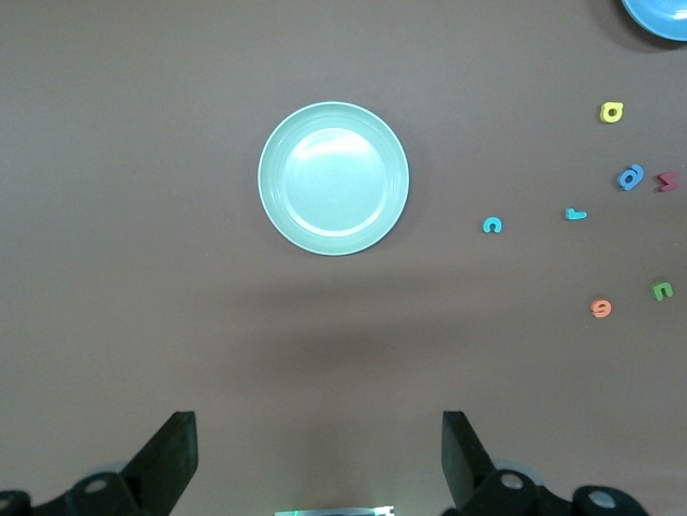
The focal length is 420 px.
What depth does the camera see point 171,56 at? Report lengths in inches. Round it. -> About 21 in.
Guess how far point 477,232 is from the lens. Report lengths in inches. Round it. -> About 23 in.
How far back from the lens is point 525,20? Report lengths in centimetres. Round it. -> About 53 cm.
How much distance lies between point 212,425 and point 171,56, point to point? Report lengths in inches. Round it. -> About 21 in.
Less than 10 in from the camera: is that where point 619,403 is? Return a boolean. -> False
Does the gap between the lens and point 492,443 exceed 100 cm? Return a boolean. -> False
